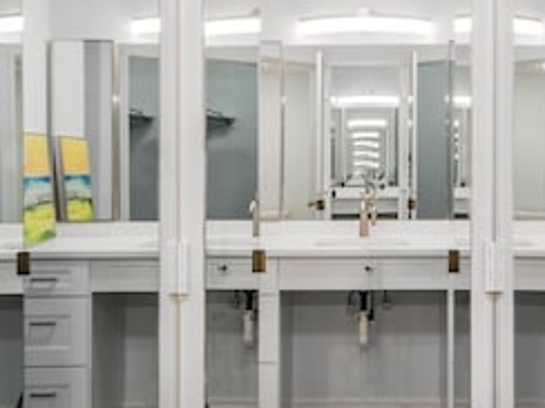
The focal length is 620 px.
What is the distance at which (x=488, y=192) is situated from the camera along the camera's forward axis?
4.95 ft

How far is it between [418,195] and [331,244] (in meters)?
0.53

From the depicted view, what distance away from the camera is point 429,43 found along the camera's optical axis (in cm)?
313

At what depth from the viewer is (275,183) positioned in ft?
10.8

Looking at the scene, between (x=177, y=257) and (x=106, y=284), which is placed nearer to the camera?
(x=106, y=284)

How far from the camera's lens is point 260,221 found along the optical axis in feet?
10.0

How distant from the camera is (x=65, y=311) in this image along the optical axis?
108cm

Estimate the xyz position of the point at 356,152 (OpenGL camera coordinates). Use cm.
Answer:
(46, 28, -327)

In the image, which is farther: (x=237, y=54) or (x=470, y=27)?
(x=237, y=54)

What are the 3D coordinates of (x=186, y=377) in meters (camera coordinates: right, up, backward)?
(-0.19, -0.40, -1.54)

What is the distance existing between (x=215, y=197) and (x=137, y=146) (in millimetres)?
517

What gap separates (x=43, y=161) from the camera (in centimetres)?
101

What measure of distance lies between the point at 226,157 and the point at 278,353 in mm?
1294

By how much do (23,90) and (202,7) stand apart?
70 cm

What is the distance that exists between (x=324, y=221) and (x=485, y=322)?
186cm

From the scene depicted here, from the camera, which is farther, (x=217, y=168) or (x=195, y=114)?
(x=217, y=168)

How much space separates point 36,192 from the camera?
0.99 m

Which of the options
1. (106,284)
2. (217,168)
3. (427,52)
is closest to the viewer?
(106,284)

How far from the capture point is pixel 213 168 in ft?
6.07

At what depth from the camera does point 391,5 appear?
3147mm

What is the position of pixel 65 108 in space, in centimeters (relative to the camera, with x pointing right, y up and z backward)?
(-32, 16, -106)

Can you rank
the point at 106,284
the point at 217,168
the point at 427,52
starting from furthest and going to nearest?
the point at 427,52, the point at 217,168, the point at 106,284

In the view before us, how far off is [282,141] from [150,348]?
6.55ft
